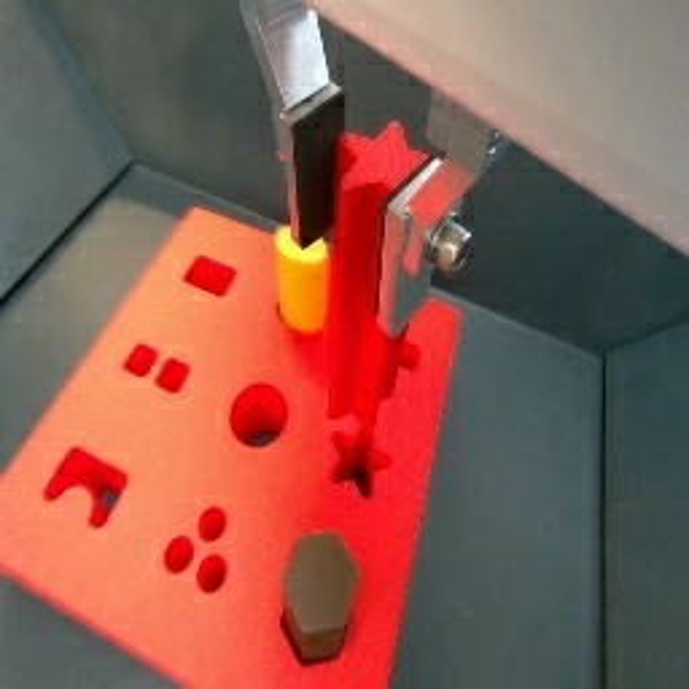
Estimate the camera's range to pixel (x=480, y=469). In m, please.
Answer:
0.309
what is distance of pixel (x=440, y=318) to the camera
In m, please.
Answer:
0.309
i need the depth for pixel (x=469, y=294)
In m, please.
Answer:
0.382
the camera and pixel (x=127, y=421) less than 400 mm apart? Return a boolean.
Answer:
true
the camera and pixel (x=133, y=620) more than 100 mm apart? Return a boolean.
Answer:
true
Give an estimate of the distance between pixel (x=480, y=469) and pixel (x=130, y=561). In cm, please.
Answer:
23.3
